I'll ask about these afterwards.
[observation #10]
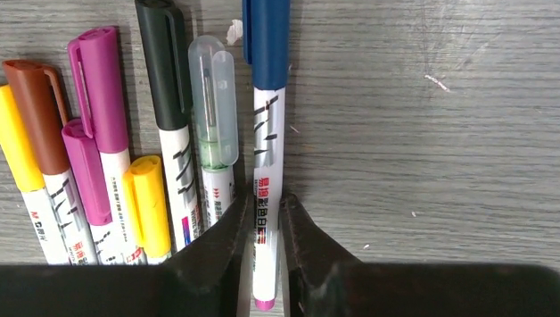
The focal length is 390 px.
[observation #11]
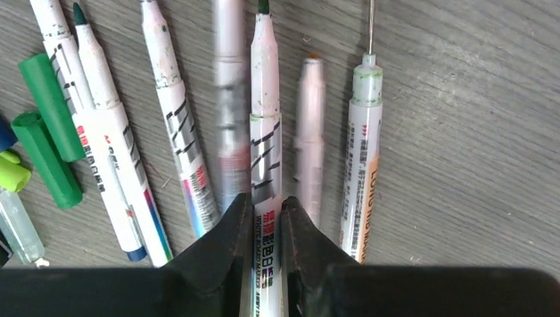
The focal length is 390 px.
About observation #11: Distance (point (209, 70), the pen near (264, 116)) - 3.2 cm
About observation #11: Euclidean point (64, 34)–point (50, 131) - 3.9 cm
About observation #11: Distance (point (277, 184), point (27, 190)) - 12.4 cm
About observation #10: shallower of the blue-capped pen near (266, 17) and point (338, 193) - the blue-capped pen near (266, 17)
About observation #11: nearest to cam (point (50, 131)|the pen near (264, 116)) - the pen near (264, 116)
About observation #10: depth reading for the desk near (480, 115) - 12.7 cm
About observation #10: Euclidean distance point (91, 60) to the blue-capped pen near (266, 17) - 5.7 cm
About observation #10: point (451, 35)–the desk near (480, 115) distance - 2.9 cm
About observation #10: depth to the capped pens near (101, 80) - 12.2 cm
